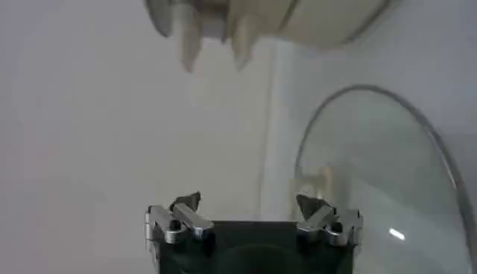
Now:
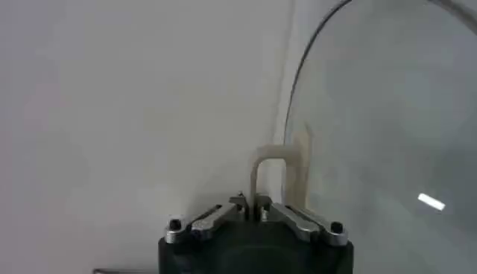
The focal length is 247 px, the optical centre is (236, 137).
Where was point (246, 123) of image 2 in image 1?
[236, 168]
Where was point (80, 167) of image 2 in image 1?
[85, 214]
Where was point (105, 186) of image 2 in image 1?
[107, 231]
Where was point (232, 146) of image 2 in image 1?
[225, 188]
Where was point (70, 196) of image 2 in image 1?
[73, 243]
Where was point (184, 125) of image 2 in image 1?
[182, 172]
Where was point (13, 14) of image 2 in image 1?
[39, 85]
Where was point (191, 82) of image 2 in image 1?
[188, 134]
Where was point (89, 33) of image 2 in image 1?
[100, 97]
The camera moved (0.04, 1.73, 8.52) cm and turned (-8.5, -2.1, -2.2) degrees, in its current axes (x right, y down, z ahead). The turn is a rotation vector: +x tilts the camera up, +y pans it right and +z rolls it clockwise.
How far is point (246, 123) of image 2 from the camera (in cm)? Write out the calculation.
Same point in image 1: (236, 168)
Lens distortion: small
Without the rotation = (236, 168) rotated by (8.5, 2.1, 2.2) degrees = (245, 131)
Shift in y = 131 - 123 = 8 px, too small to triangulate
Estimated depth ≈ 60.0 cm
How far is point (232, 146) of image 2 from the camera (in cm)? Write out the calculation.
Same point in image 1: (225, 188)
Lens distortion: small
Without the rotation = (225, 188) rotated by (8.5, 2.1, 2.2) degrees = (233, 150)
Shift in y = 150 - 146 = 4 px, too small to triangulate
Estimated depth ≈ 61.7 cm
